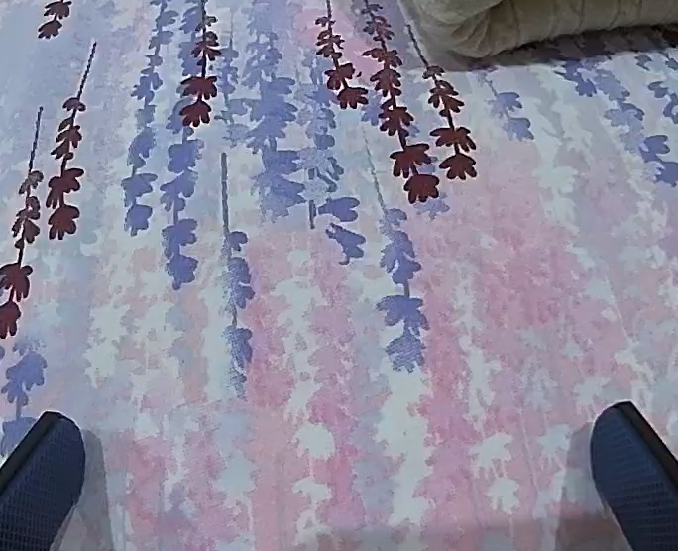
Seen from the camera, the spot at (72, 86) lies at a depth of 15 cm.
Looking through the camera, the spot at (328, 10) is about 17 cm away.
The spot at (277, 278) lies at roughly 13 cm from the camera.
